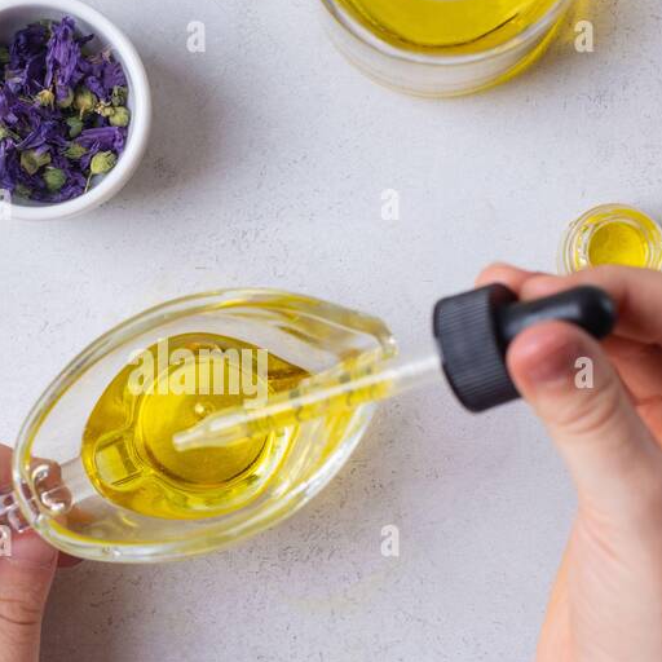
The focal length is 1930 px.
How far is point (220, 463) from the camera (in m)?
0.614
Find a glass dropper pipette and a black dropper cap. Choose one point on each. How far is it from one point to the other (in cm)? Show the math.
Glass dropper pipette: at (450, 358), depth ≈ 51.8 cm
Black dropper cap: at (498, 329), depth ≈ 51.1 cm
Offset in the image plane ≈ 1.4 cm
Depth offset = 51.8 - 51.1 = 0.7 cm
Distance = √(offset in the image plane² + depth offset²) = √(1.4² + 0.7²) = 1.6 cm
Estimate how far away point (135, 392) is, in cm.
61.2
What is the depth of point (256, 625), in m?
0.649
